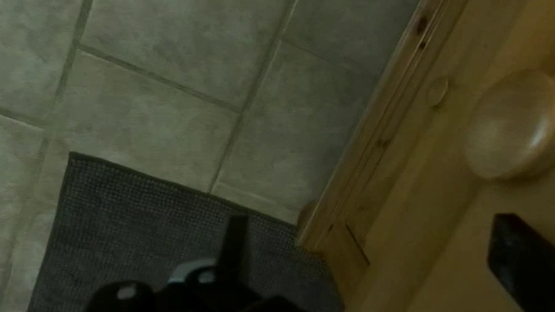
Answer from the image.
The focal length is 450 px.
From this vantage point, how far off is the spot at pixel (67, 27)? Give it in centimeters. 82.0 cm
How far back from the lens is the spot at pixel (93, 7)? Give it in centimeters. 80.0 cm
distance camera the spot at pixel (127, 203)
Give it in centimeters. 91.7 cm
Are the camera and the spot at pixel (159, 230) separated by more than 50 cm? Yep
